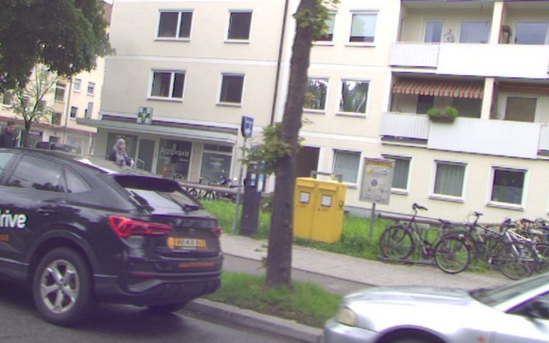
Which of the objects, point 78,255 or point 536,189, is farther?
point 536,189

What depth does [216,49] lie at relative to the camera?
110ft

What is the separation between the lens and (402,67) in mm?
29524

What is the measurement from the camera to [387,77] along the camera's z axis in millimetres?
29825

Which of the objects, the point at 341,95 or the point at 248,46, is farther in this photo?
the point at 248,46

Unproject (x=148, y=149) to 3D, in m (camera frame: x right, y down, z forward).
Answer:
(-6.41, -1.10, 34.90)

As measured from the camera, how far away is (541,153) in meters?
27.0

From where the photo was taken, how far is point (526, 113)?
2872 cm

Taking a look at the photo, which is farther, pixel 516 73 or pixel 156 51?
pixel 156 51

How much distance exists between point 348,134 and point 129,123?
1129 centimetres

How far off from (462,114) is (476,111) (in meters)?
0.59

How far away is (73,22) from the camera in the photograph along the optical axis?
21792mm

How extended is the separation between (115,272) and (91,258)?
0.28 m

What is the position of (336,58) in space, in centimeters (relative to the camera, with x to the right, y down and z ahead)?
(269, -475, 3083)

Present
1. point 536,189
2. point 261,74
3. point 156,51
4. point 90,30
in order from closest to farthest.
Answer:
point 90,30 < point 536,189 < point 261,74 < point 156,51

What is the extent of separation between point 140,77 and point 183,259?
30.2 m

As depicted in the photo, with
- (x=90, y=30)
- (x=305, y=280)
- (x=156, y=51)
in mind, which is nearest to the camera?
(x=305, y=280)

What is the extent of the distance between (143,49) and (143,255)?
30.7m

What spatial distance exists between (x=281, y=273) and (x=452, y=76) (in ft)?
73.0

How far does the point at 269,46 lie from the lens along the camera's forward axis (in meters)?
32.3

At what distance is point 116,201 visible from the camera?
6291mm

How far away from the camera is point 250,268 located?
10.8 metres

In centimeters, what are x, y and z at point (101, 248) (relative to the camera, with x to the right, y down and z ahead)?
(-154, 65, 607)
